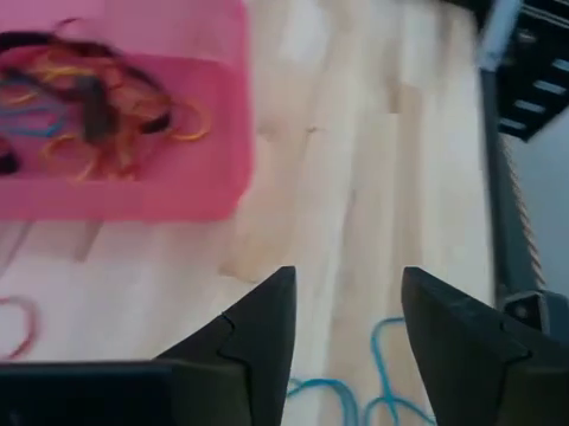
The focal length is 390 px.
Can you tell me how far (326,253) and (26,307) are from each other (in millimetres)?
205

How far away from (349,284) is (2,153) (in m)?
0.267

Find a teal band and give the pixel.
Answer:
[387,397]

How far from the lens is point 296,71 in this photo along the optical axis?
38.2 centimetres

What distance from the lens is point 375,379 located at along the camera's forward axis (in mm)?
268

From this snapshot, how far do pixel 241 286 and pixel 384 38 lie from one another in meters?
0.326

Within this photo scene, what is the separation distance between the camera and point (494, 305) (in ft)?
1.009

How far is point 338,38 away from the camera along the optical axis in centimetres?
41.5

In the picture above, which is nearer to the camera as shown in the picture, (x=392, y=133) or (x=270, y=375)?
(x=270, y=375)

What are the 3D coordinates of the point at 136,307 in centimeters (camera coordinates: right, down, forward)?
(-9.8, 6.3, 26.5)

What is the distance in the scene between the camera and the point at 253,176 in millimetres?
322

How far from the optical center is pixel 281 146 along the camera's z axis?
1.117ft

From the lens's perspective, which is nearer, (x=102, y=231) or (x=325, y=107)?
(x=102, y=231)

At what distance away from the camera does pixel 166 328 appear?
0.262m

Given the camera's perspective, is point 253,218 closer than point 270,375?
No

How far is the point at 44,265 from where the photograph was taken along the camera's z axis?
0.877 feet

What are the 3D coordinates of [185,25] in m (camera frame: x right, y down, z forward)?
(-0.095, -0.183, 0.382)

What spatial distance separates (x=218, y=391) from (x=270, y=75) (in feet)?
1.192
